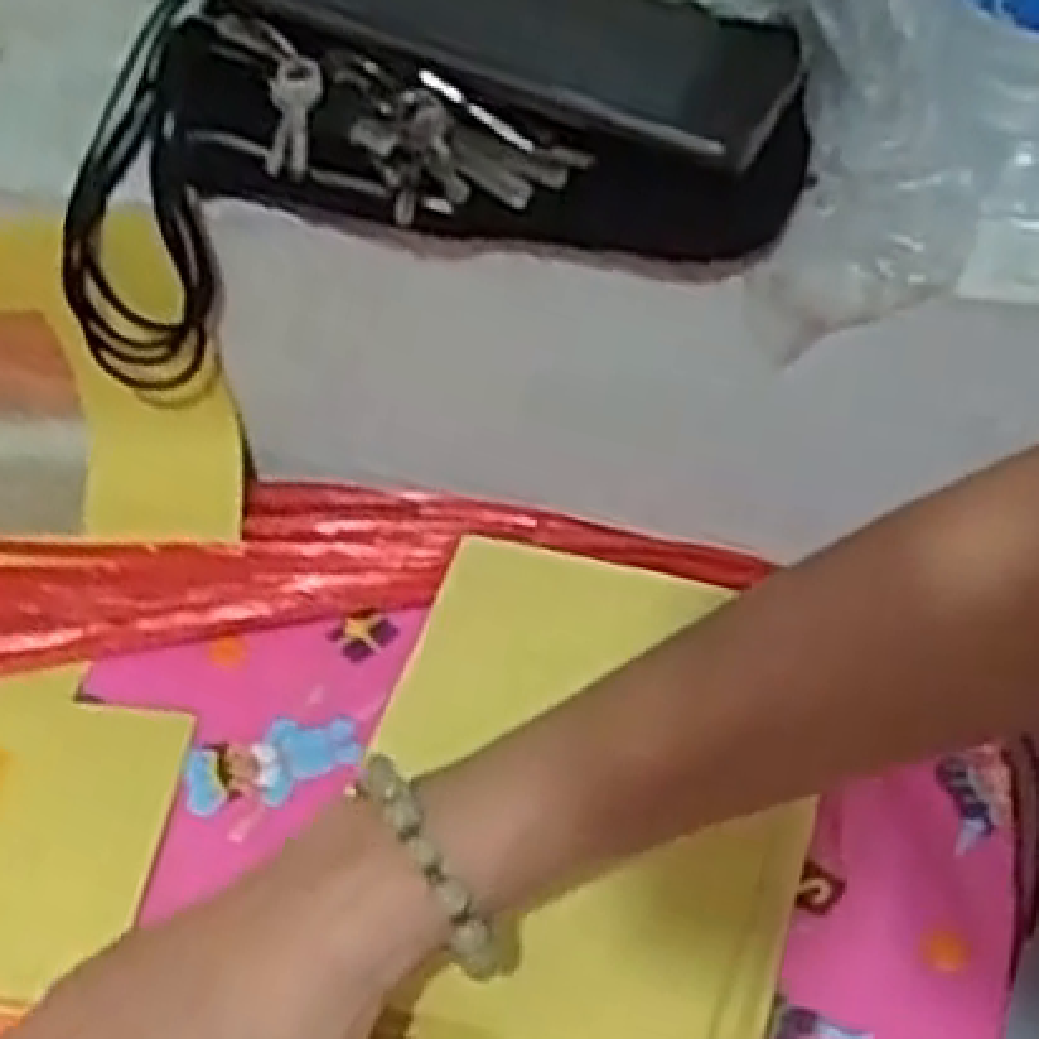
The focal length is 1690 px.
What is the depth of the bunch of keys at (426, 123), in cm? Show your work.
Edge pixels: (217, 22), (587, 167)
Actual span ≈ 11.9 cm
Apparent span = √((587 - 217)² + (167 - 22)²) = 397 px
Depth = focal length · actual span / apparent span = 1690 · 11.9 / 397 = 50.7 cm
